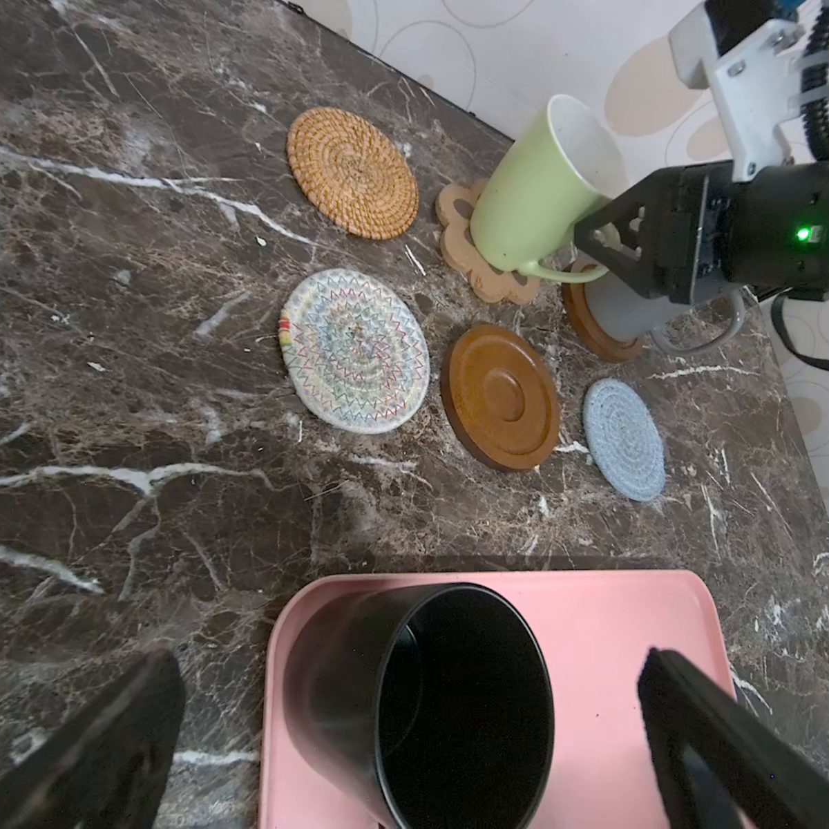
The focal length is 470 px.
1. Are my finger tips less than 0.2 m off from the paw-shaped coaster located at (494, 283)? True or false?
False.
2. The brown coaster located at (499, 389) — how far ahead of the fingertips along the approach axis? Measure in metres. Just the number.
0.26
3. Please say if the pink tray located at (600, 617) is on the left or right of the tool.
right
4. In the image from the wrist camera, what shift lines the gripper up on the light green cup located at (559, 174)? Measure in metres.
0.10 to the right; 0.08 up
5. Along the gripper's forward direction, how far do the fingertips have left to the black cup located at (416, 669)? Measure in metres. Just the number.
0.11
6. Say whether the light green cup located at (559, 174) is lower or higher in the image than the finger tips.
Higher.
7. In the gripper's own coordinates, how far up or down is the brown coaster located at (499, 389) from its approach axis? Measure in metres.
0.06 down
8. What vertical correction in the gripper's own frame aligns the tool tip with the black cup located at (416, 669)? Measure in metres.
0.14 down
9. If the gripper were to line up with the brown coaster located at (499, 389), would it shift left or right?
right
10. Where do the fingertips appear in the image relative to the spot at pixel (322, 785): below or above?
Above.
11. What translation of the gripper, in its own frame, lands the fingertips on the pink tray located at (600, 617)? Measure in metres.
0.14 to the right; 0.19 down; 0.18 forward
